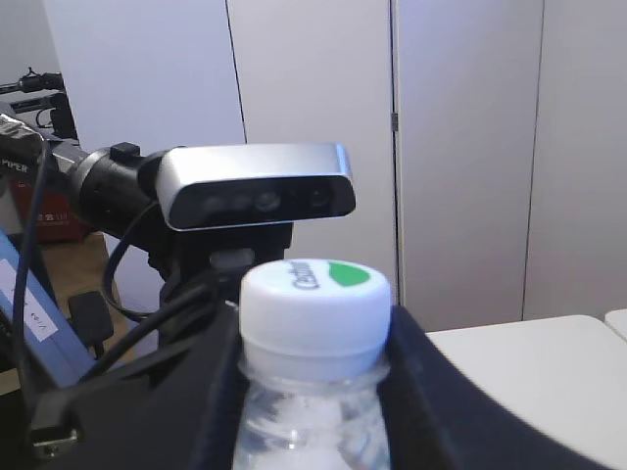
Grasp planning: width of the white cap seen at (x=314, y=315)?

Approx. 0.029 meters.

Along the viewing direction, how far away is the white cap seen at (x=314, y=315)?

Approx. 0.087 meters.

